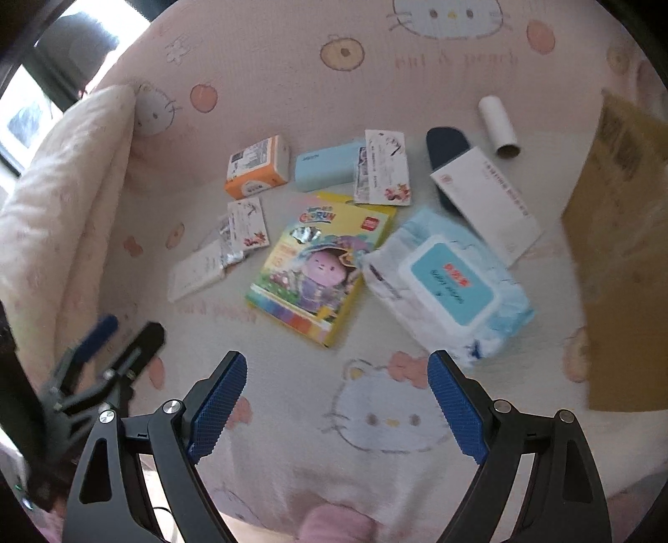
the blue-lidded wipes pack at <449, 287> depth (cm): 21.9
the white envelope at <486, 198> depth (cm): 25.6
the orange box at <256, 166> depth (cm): 37.2
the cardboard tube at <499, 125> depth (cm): 26.6
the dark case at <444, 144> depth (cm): 29.6
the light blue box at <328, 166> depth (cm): 34.8
